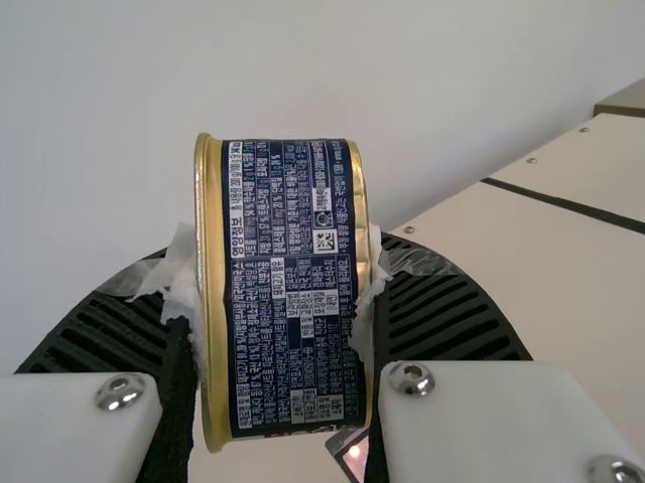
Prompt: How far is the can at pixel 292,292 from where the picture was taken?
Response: I'd say 4.0 inches.

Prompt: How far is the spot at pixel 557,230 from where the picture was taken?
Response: I'd say 19.0 inches.

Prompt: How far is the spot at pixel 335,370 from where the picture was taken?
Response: I'd say 4.0 inches.

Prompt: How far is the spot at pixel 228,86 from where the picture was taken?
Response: I'd say 16.6 inches.

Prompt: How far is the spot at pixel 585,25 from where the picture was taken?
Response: I'd say 24.1 inches.

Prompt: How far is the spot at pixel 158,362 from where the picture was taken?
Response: I'd say 3.2 inches.

